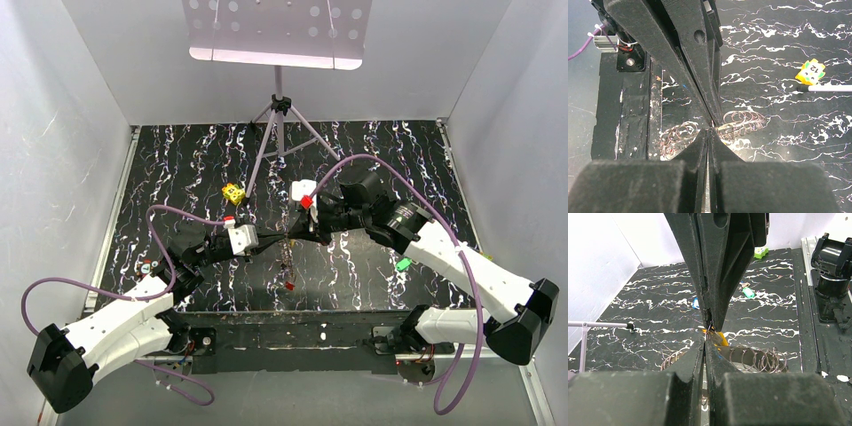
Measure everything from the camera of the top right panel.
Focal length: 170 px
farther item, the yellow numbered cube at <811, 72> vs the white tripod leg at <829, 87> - the yellow numbered cube
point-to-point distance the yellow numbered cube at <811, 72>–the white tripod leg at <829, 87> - 7.5 cm
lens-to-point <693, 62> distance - 12.7 cm
